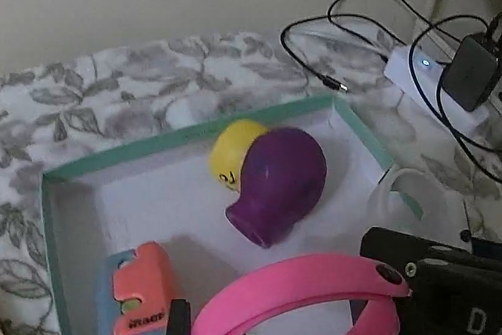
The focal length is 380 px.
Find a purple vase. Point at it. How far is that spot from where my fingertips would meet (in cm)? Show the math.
Where the fingertips would meet: at (198, 311), depth: about 13.1 cm
Purple vase: at (283, 170), depth: about 20.1 cm
Ahead = object depth - fingertip depth = 20.1 - 13.1 = 7.0 cm
Right of the fingertips: about 4.6 cm
Down from the fingertips: about -5.9 cm
Distance = sqrt(ahead^2 + right^2 + down^2) = sqrt(7.0^2 + 4.6^2 + (-5.9)^2) = 10.2 cm
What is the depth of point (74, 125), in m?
0.295
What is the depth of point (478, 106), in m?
0.270
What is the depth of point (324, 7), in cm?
40.8
